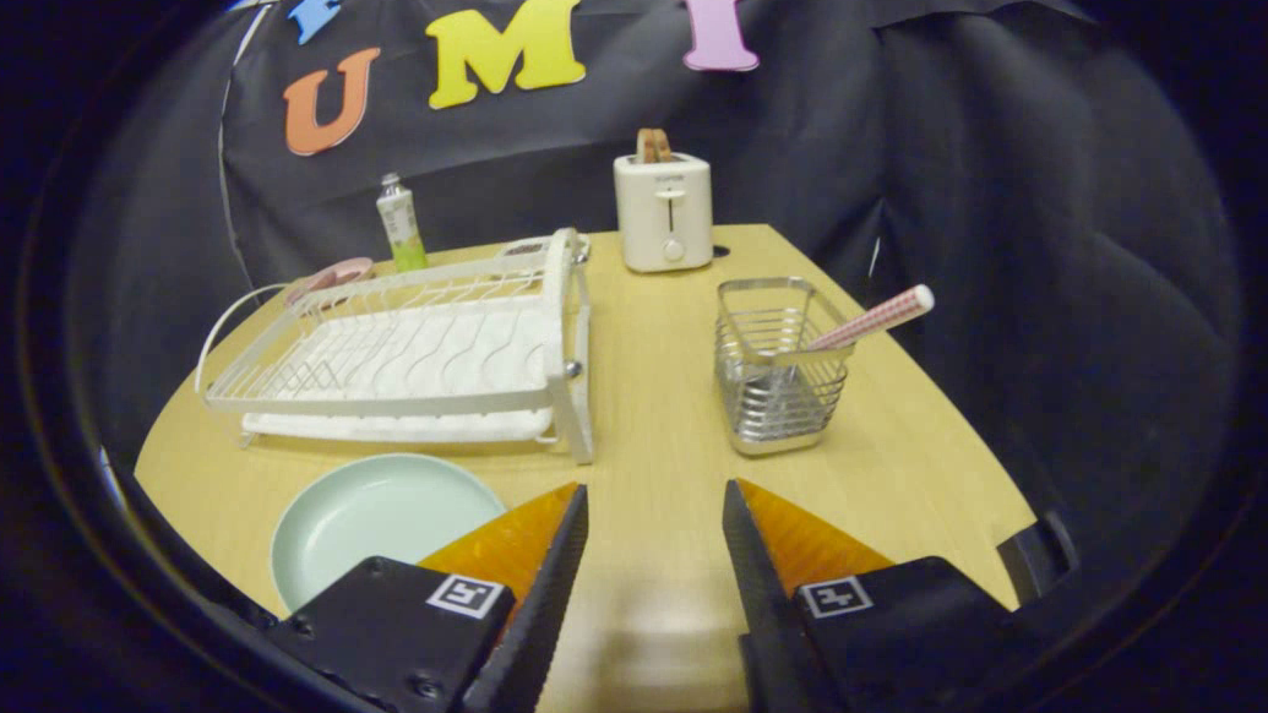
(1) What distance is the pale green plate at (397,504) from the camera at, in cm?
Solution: 19.9 cm
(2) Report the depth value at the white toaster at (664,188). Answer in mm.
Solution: 458 mm
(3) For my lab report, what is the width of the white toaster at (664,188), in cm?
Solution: 12.0 cm
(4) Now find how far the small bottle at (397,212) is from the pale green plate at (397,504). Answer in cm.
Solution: 52.3 cm
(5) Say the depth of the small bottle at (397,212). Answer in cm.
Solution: 49.5 cm
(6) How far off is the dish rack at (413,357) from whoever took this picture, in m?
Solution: 0.346 m
